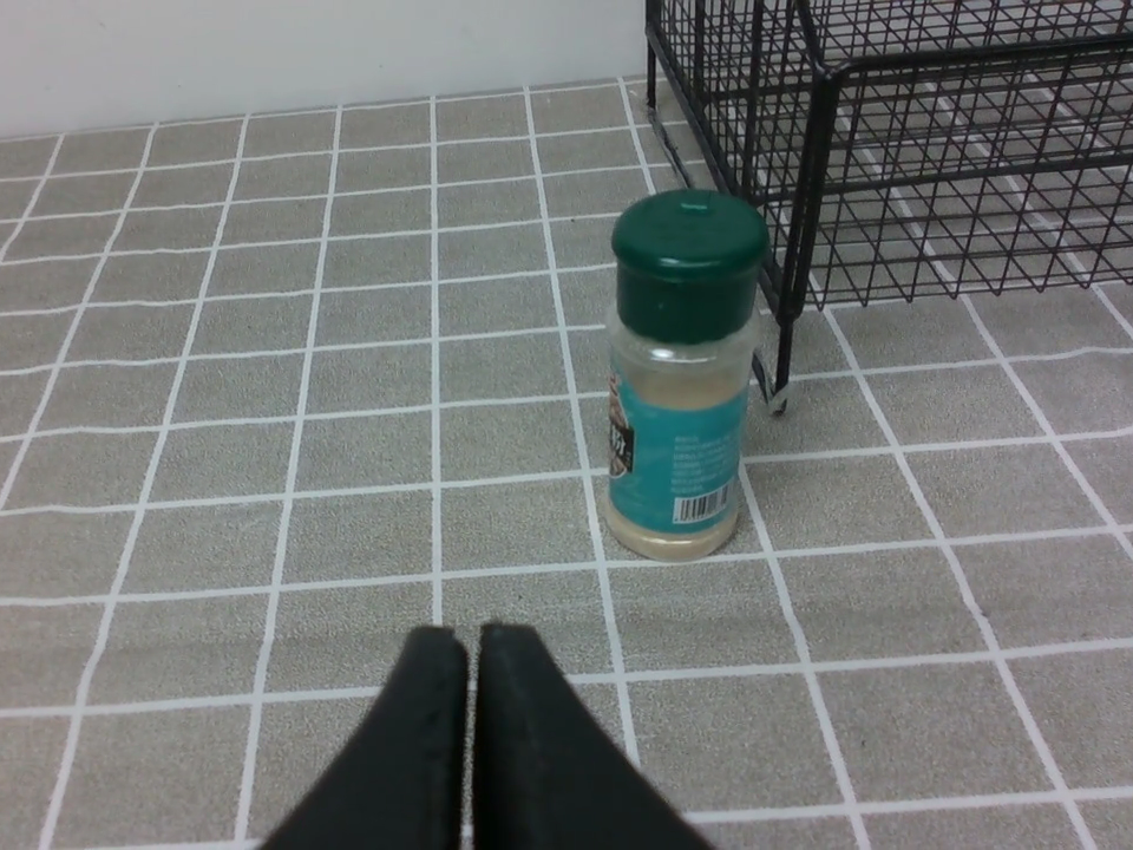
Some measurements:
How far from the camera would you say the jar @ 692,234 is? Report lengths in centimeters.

About 25.5 cm

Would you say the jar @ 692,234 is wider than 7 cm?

No

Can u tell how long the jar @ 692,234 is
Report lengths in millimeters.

About 106 mm

